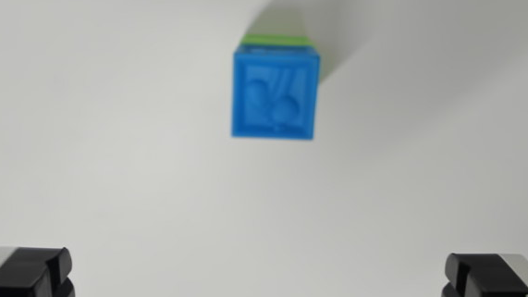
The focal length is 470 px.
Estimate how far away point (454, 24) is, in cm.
37.9
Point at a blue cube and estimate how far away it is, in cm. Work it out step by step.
Location: (276, 68)
Opposite edges: (234, 85), (317, 88)
Apparent size = √((317 - 234)² + (88 - 85)²) = 83 px
Physical size ≈ 5.2 cm
Distance = focal length × physical size / apparent size = 470 × 5.2 / 83 = 29.4 cm
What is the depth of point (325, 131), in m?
0.41
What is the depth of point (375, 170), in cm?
41.8
